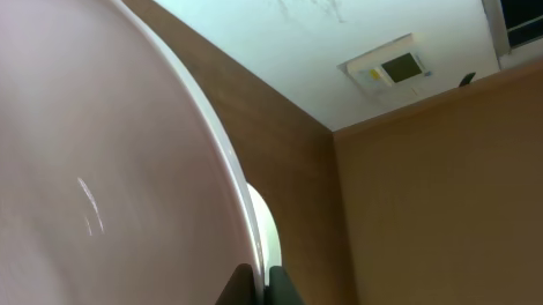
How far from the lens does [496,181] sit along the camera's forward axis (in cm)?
71.9

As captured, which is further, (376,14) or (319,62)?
(319,62)

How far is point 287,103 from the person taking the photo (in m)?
0.770

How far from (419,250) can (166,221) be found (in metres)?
0.725

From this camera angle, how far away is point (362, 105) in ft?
2.707

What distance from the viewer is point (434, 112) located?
0.822 meters

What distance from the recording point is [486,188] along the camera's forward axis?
723 millimetres

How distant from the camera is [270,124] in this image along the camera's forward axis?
2.252 ft

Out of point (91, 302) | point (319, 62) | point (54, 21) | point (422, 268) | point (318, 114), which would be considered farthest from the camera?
point (318, 114)

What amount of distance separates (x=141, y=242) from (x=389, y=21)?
0.580 metres

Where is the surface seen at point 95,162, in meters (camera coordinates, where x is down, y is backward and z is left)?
(0.003, -0.130, 0.062)

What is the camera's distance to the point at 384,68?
691 millimetres

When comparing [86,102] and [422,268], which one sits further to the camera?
[422,268]

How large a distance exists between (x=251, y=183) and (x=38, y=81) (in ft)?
1.516

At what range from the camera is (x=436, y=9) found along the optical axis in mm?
590

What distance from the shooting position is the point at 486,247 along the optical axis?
0.694 meters

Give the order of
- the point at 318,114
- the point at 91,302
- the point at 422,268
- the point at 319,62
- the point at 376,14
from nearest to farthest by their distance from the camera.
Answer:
the point at 91,302, the point at 376,14, the point at 319,62, the point at 422,268, the point at 318,114

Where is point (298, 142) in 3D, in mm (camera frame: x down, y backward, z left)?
(-20, -760, -54)

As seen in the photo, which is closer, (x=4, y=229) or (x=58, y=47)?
(x=58, y=47)

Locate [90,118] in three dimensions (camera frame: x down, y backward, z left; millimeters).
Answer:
(-12, -127, 62)

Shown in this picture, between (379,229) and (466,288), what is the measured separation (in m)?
0.187

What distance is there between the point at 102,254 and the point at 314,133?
729 mm

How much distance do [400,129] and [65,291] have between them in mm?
805
